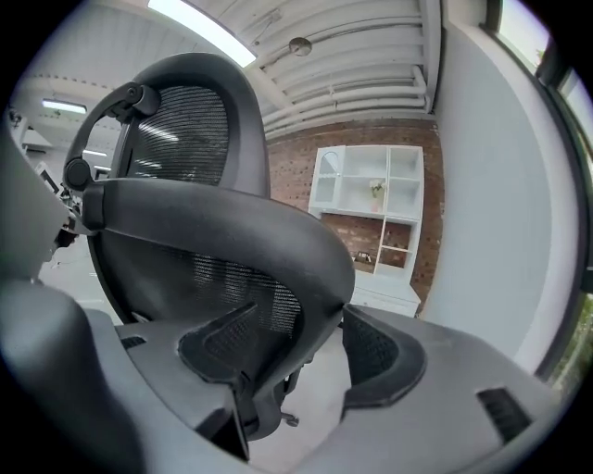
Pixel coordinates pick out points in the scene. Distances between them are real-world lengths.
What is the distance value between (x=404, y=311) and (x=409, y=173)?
1.228 m

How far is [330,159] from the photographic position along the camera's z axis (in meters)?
1.301

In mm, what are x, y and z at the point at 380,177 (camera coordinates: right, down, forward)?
(720, -513, 1065)

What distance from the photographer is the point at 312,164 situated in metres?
1.772

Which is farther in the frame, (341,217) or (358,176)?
(341,217)

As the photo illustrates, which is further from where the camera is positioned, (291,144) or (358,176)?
(291,144)

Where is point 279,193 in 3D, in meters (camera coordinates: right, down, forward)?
(-0.275, -0.636, 2.047)

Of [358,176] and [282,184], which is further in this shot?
[282,184]

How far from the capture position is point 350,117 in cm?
141.8

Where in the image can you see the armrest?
(242, 232)

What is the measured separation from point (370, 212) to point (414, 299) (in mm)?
766

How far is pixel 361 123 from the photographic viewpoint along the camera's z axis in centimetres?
142.1

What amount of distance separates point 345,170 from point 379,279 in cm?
102.8

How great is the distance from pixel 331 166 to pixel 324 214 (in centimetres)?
56.1

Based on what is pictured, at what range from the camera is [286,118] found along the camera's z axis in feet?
5.381

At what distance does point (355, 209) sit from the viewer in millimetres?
1197

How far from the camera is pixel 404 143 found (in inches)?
46.27

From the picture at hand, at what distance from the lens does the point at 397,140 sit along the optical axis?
1216 millimetres
